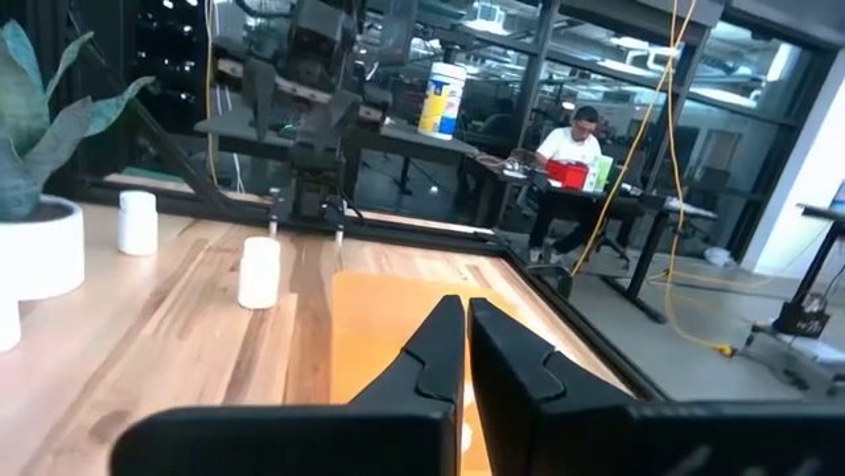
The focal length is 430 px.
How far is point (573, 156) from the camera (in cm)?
264.7
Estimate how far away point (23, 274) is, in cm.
38.9
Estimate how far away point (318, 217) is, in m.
0.729
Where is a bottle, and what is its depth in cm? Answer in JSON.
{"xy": [262, 250], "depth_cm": 46.3}
